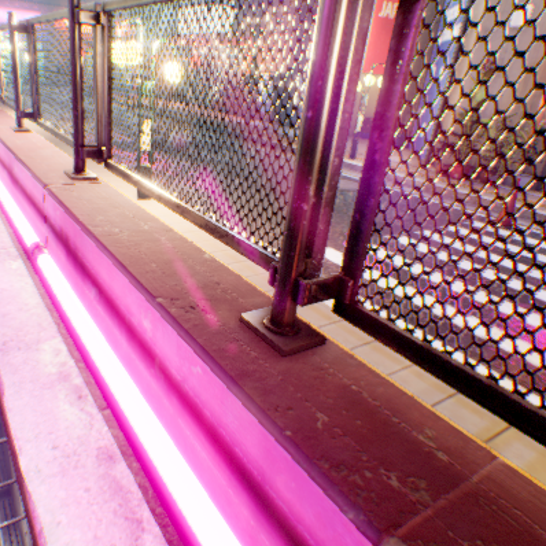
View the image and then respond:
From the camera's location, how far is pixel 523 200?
1.16 meters

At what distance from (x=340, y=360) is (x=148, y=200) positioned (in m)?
5.54

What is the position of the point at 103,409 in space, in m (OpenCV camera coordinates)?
(-0.98, 0.78, 2.43)

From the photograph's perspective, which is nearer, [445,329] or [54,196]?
[54,196]

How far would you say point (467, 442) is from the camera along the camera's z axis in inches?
50.8

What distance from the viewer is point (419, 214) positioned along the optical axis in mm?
8531

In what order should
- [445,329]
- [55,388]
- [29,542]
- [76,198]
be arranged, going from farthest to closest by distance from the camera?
[29,542], [445,329], [76,198], [55,388]

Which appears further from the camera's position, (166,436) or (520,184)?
(520,184)

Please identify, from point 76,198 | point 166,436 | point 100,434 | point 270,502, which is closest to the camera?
point 270,502

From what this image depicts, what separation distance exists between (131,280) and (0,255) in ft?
8.00

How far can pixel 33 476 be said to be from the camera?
176cm

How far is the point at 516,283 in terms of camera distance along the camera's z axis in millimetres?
5950

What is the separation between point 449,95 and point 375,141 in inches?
528

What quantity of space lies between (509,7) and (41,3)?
3493cm

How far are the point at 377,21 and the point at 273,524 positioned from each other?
719 inches

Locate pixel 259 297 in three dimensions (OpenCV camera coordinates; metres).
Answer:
(-0.07, 0.10, 1.89)

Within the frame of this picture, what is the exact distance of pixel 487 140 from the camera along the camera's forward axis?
1195 mm

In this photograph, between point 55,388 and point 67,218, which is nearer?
point 55,388

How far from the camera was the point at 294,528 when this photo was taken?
1.19 meters

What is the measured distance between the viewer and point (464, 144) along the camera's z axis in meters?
11.0

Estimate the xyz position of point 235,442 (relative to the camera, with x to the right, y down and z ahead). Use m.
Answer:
(-0.13, 0.52, 1.37)

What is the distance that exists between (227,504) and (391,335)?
78 cm

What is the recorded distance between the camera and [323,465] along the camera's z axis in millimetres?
1119
